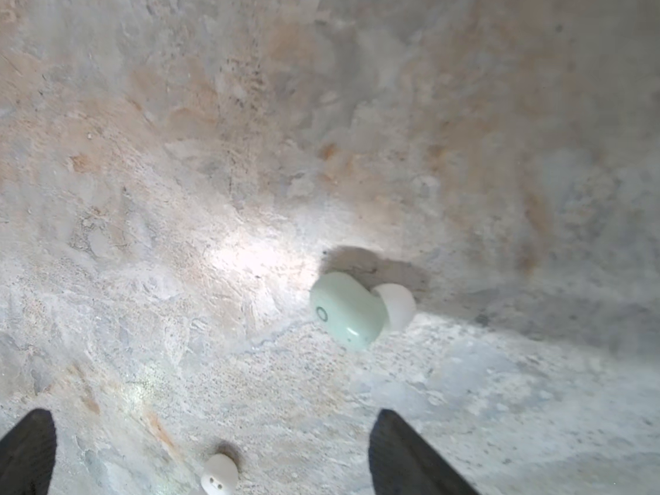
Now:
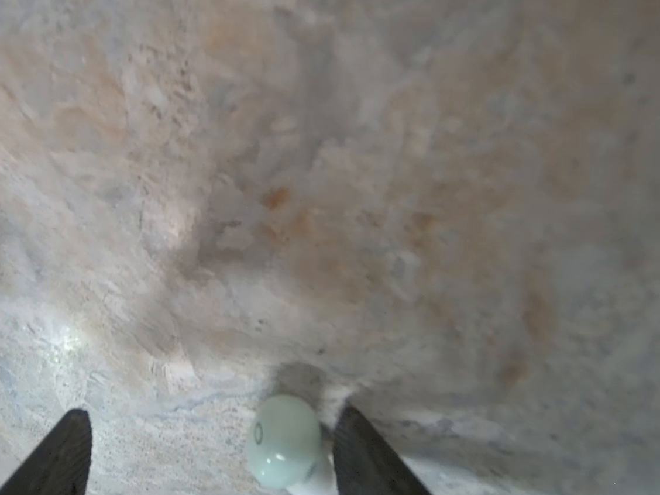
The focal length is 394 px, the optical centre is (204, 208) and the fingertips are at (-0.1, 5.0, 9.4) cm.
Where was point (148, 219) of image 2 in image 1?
[235, 183]
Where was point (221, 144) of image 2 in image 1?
[286, 118]
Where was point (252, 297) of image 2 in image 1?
[316, 232]
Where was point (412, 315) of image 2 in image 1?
[440, 227]
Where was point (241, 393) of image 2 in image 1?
[314, 319]
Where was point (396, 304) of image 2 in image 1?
[427, 220]
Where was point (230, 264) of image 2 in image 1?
[298, 208]
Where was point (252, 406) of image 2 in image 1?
[324, 330]
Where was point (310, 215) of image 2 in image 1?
[353, 159]
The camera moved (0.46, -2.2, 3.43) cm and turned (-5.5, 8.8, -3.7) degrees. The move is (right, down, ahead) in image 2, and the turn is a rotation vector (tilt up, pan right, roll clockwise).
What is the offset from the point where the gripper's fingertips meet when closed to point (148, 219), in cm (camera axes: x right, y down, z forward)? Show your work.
Same point in image 1: (235, 183)
Lens distortion: small
Corrected for the turn = (235, 183) rotated by (5.5, -8.8, 3.7) degrees = (177, 145)
Disparity in y = 145 - 219 = -74 px
Pixels from centre = 145 - 208 = -63 px
Depth = (focal length · move down - pixels from centre · move ahead) / disparity = (394 · (-2.2) - (-63) · 3.43) / (-74) = (-866.8 - (-216.09)) / (-74) = -650.71 / (-74) = 8.8 cm
Right of the camera = (x - centre x) · depth / focal length = (148 - 204) · 8.8 / 394 = -1.3 cm
Down from the camera = (y - centre y) · depth / focal length = (219 - 208) · 8.8 / 394 = 0.2 cm
Offset = (right, down, depth) - fingertips = (-1.3, 0.2, 8.8) - (-0.1, 5.0, 9.4) = (-1.2, -4.8, -0.6) cm
If I closed now, would that point be between the fingertips? no
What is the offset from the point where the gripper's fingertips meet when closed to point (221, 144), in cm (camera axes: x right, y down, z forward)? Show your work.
Same point in image 1: (286, 118)
Lens distortion: small
Corrected for the turn = (286, 118) rotated by (5.5, -8.8, 3.7) degrees = (233, 83)
Disparity in y = 83 - 144 = -61 px
Pixels from centre = 83 - 208 = -125 px
Depth = (focal length · move down - pixels from centre · move ahead) / disparity = (394 · (-2.2) - (-125) · 3.43) / (-61) = (-866.8 - (-428.75)) / (-61) = -438.05 / (-61) = 7.2 cm
Right of the camera = (x - centre x) · depth / focal length = (221 - 204) · 7.2 / 394 = 0.3 cm
Down from the camera = (y - centre y) · depth / focal length = (144 - 208) · 7.2 / 394 = -1.2 cm
Offset = (right, down, depth) - fingertips = (0.3, -1.2, 7.2) - (-0.1, 5.0, 9.4) = (0.4, -6.2, -2.2) cm
If I closed now, would that point be between the fingertips? no
